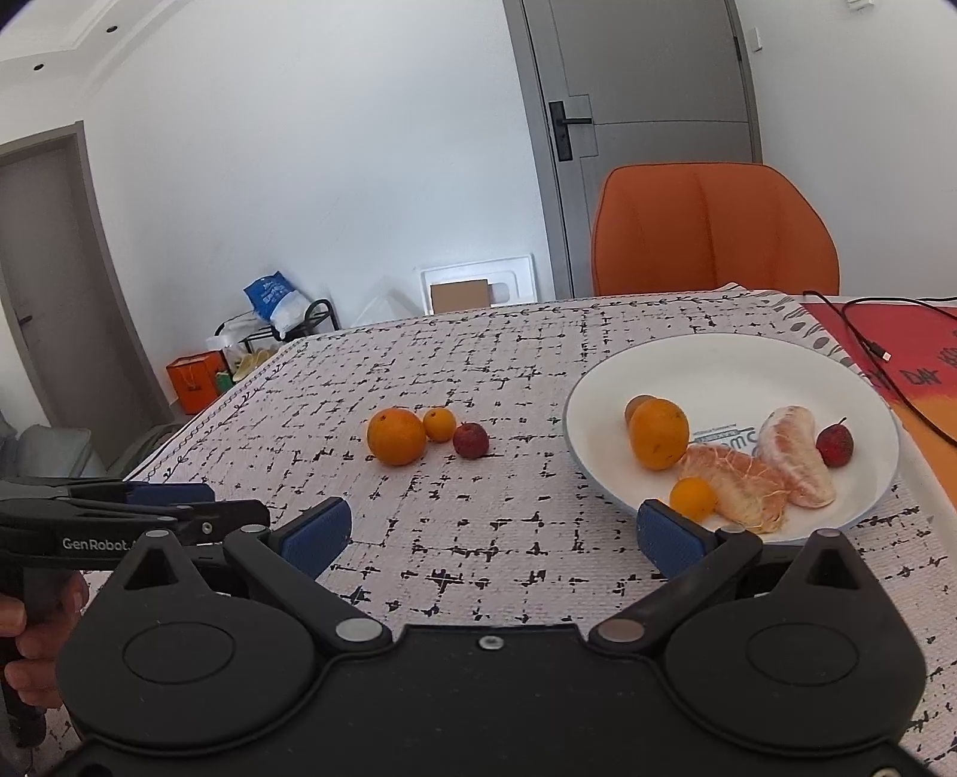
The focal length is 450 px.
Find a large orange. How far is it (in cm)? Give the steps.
Position in the image: (396, 433)
Edges: (366, 436), (425, 436)
Size in the image = 425 − 366 = 59 px
Physical size ≈ 4.1 cm
Depth = focal length × physical size / size in the image = 450 × 4.1 / 59 = 31.3 cm
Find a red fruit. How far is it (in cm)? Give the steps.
Position in the image: (470, 441)
Edges: (452, 440), (488, 440)
Size in the image = 488 − 452 = 36 px
Physical size ≈ 2.4 cm
Depth = focal length × physical size / size in the image = 450 × 2.4 / 36 = 30.0 cm
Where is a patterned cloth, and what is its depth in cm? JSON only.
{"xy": [506, 538], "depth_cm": 23.0}
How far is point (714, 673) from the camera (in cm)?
4.3
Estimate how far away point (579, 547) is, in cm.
21.4
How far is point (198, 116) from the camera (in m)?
1.539
